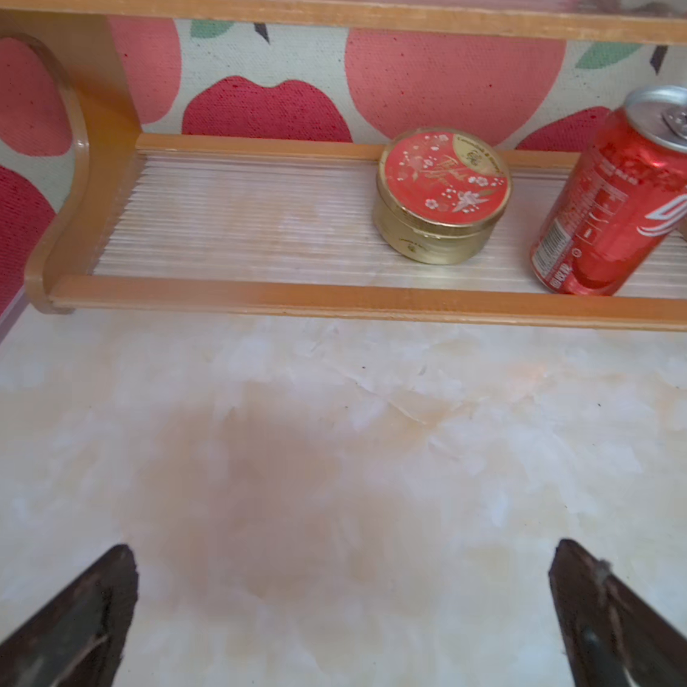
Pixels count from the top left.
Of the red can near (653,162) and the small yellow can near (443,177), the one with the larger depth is the small yellow can.
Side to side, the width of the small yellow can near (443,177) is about 9.1 cm.
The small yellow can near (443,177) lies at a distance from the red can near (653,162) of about 12.6 cm.
